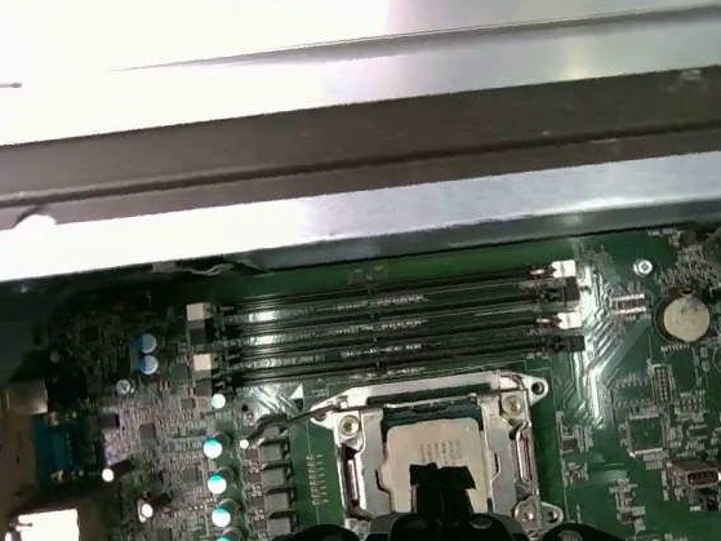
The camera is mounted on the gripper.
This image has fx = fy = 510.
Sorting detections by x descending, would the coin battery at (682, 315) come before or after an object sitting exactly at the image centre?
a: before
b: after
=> a
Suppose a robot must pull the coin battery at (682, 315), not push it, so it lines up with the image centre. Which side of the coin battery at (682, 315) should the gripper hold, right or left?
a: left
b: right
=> a
